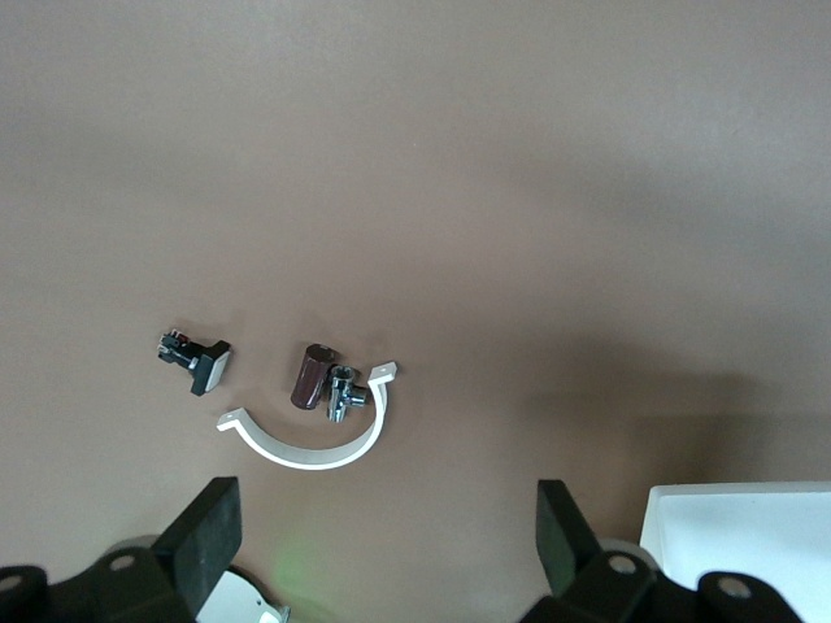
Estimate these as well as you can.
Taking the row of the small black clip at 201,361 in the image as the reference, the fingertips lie below it.
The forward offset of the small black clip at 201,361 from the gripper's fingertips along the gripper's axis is 31.5 centimeters.
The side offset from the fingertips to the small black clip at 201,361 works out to 19.8 centimeters left.
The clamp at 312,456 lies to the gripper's left.
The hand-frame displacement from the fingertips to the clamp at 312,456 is 10.7 centimeters left, 12.3 centimeters down and 37.5 centimeters forward.
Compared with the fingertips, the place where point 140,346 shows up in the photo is higher.
